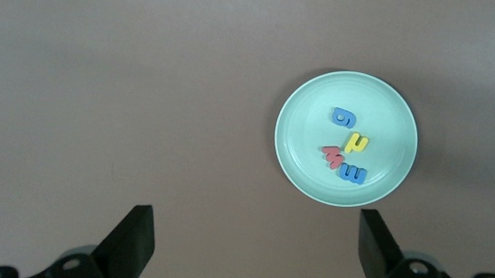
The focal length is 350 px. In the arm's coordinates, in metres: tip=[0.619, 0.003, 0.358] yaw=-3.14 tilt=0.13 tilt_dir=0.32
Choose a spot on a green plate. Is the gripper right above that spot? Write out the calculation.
Green plate: pixel (346, 139)
Going straight down, the gripper lands at: (303, 105)
Offset right in the picture ≈ 0.064 m
Offset up in the picture ≈ -0.052 m
Picture right, in the arm's axes = (cos(yaw), sin(yaw)) = (cos(-3.14), sin(-3.14)) = (-1.000, -0.002)
Picture up, in the arm's axes = (-sin(yaw), cos(yaw)) = (0.002, -1.000)
Move = offset right × picture right + offset up × picture up = 0.064 × (-1.000, -0.002) + (-0.052) × (0.002, -1.000) = (-0.064, 0.052) m
New position = tip + move = (0.619, 0.003) + (-0.064, 0.052) = (0.555, 0.055) m
Distance to move = √((-0.064)² + 0.052²) = 0.082 m
Lined up (within 0.02 m)? 0.082 ≥ 0.02, so no
